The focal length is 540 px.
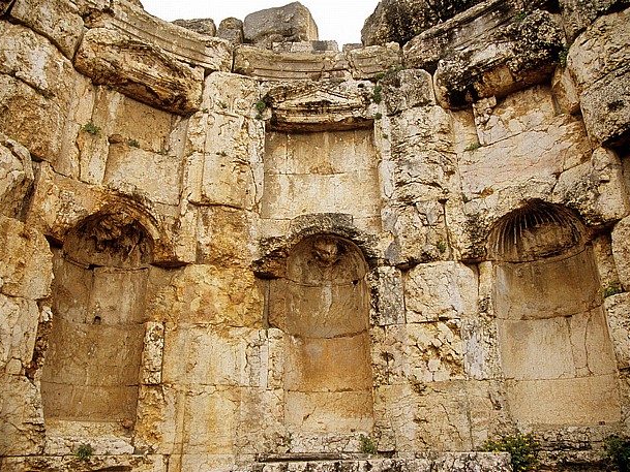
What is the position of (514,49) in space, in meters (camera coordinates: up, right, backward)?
(2.54, 2.71, -7.43)

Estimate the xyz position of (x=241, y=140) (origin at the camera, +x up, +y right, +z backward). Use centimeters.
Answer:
(141, -109, -804)

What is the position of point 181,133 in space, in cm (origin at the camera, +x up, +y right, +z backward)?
(153, -199, -806)

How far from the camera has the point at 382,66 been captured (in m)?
8.68

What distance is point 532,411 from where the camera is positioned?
6770 mm

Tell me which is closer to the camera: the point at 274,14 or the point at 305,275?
the point at 305,275

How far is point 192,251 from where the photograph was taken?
7.21 meters

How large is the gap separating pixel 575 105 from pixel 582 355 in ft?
10.3

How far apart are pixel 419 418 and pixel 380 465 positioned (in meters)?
2.24

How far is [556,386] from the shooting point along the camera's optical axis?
6.81 metres

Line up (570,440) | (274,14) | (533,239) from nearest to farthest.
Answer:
(570,440), (533,239), (274,14)

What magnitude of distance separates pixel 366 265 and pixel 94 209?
3.70m

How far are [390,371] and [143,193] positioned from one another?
4.00 m

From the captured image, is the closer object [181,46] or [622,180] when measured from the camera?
[622,180]

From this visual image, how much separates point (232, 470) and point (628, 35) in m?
6.30

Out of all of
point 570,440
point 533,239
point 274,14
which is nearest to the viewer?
point 570,440

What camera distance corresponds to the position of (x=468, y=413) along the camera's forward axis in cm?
648

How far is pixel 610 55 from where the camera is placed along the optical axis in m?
6.40

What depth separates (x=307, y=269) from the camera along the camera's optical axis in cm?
816

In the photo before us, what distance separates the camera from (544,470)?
603 centimetres

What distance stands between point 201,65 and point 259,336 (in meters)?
4.19

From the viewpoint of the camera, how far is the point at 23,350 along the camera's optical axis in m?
5.68

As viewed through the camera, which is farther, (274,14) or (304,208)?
(274,14)
